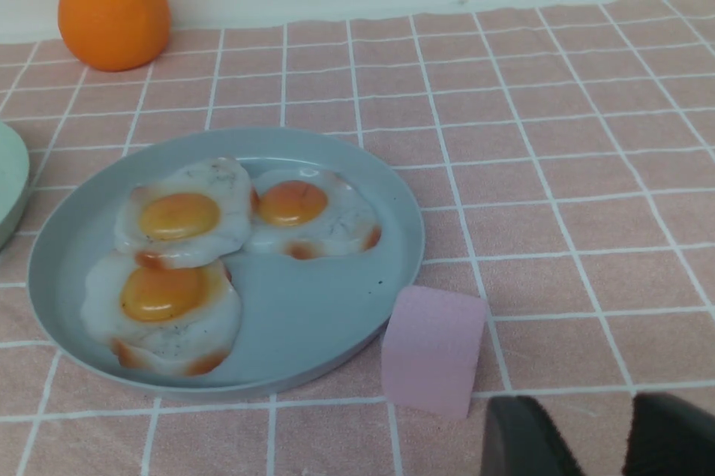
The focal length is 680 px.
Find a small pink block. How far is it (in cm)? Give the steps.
Location: (433, 349)
Edges: (418, 409), (442, 289)
Span in pixels = √((442 − 418)² + (409 − 289)²) = 122 px
Real span ≈ 4.8 cm
Distance from the camera = focal length × real span ÷ span in pixels = 680 × 4.8 ÷ 122 = 26.8 cm
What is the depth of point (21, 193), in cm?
36.3
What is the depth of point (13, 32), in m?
0.539
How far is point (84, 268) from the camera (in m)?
0.332
